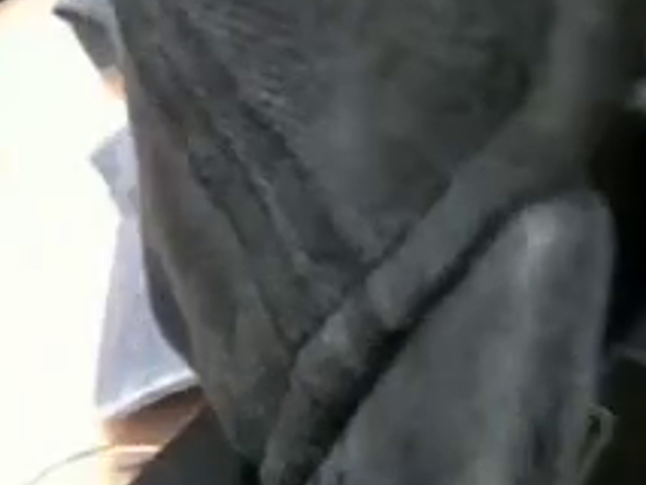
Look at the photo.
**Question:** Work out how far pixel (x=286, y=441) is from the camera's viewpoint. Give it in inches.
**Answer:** 2.9 inches

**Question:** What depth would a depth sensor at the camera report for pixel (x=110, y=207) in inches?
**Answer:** 15.6 inches

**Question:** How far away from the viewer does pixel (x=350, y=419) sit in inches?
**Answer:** 2.7 inches

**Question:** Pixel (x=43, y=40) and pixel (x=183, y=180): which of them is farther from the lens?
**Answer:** Pixel (x=43, y=40)

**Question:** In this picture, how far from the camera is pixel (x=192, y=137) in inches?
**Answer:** 3.1 inches

